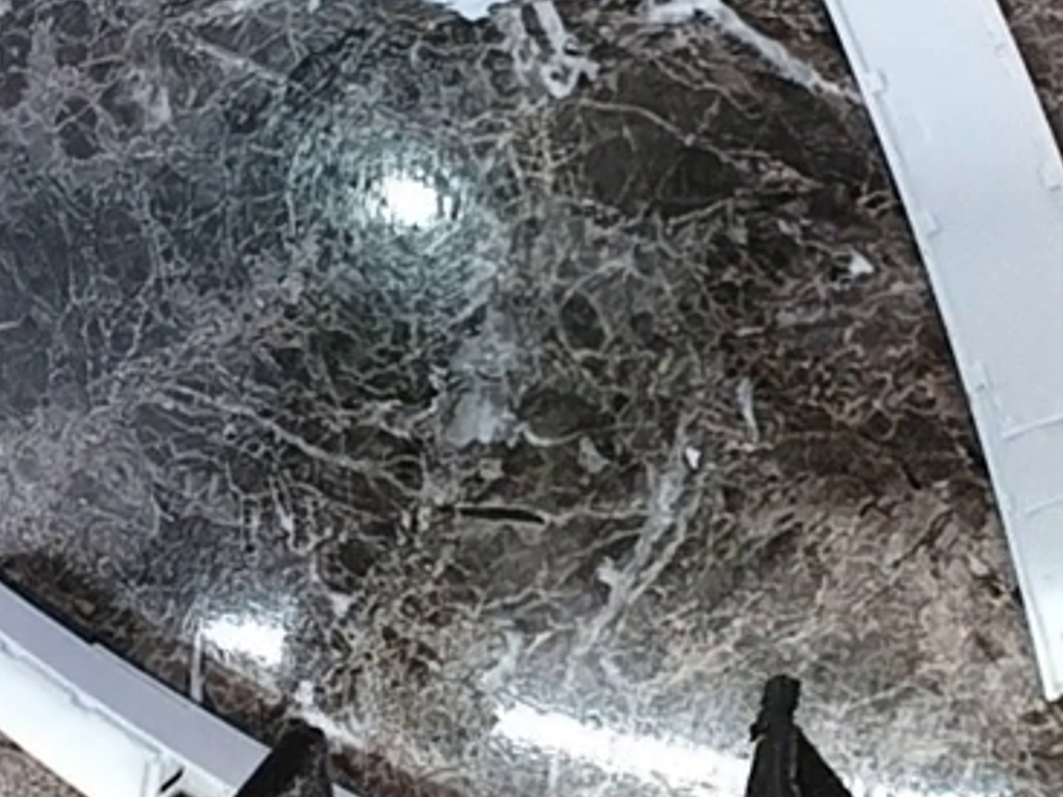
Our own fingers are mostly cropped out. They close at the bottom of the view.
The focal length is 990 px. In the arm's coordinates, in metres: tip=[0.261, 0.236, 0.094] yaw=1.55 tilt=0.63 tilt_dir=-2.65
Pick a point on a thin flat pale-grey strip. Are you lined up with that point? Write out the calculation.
Thin flat pale-grey strip: pixel (997, 268)
Going straight down, the gripper lands at: (698, 593)
Error right in the picture ≈ 0.054 m
Error up in the picture ≈ 0.057 m
Picture right, in the arm's axes = (cos(yaw), sin(yaw)) = (cos(1.55), sin(1.55)) = (0.021, 1.000)
Picture up, in the arm's axes = (-sin(yaw), cos(yaw)) = (-1.000, 0.021)
Move = error right × picture right + error up × picture up = 0.054 × (0.021, 1.000) + 0.057 × (-1.000, 0.021) = (-0.056, 0.055) m
Target = tip + move = (0.261, 0.236) + (-0.056, 0.055) = (0.205, 0.291) m
Length of the move = √((-0.056)² + 0.055²) = 0.078 m
Lined up (within 0.02 m)? 0.078 ≥ 0.02, so no
